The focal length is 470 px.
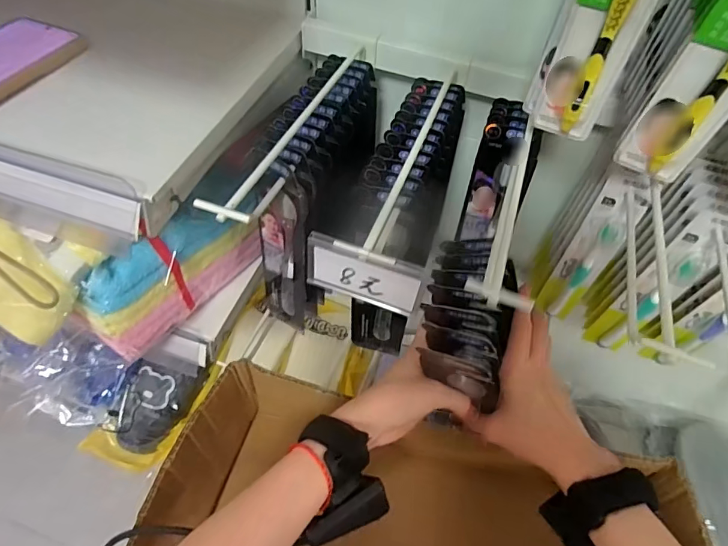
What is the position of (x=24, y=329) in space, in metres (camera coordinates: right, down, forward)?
(-0.293, 0.049, 0.404)

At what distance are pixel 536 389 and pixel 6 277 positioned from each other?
1.405 ft

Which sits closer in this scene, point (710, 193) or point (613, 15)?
point (613, 15)

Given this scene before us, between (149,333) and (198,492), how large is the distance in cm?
16.4

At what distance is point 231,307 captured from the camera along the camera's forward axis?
558 mm

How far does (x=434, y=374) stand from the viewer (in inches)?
14.49

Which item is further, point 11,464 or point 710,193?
point 11,464

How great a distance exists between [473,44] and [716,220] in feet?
0.900

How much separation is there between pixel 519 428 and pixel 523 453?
0.018 meters

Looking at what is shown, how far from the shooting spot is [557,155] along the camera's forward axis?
605 mm

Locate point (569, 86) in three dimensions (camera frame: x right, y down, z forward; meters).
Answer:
(0.142, -0.129, 0.322)

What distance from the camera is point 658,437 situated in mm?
848

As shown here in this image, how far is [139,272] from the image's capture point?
442 millimetres

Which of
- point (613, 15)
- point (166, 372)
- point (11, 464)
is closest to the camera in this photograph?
point (613, 15)

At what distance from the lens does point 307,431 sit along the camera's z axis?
1.145 ft

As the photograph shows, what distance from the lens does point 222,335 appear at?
54.3cm

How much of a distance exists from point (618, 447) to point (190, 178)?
2.853ft

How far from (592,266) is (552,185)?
6.84 inches

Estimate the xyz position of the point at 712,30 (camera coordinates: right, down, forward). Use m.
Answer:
(0.194, -0.135, 0.261)

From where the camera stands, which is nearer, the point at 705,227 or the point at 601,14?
the point at 601,14

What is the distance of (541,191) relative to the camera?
632 millimetres

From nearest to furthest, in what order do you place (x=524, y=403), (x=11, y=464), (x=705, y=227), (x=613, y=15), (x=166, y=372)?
(x=613, y=15)
(x=524, y=403)
(x=705, y=227)
(x=166, y=372)
(x=11, y=464)

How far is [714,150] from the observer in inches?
17.62
